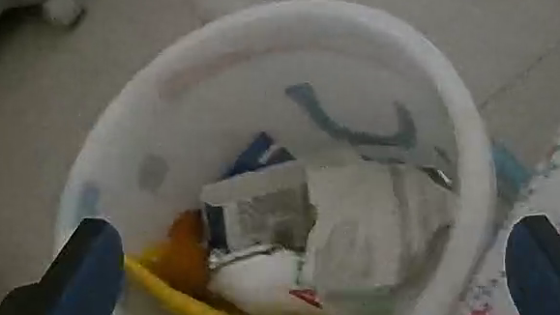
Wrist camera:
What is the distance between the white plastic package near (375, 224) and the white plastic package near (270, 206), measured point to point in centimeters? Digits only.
5.7
